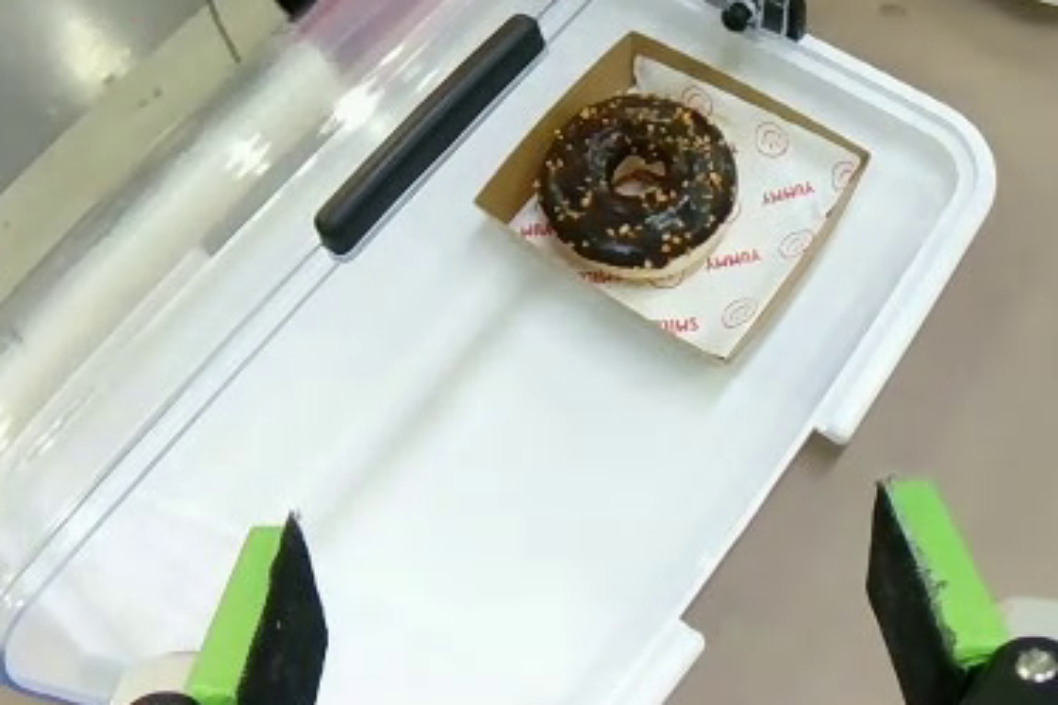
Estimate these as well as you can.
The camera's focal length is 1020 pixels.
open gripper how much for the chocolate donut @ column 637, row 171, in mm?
about 90 mm
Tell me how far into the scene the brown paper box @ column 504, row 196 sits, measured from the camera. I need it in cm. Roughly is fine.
about 48 cm
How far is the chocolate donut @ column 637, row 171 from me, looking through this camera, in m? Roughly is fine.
about 0.48 m
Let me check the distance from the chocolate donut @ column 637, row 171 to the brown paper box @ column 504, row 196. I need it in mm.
about 64 mm
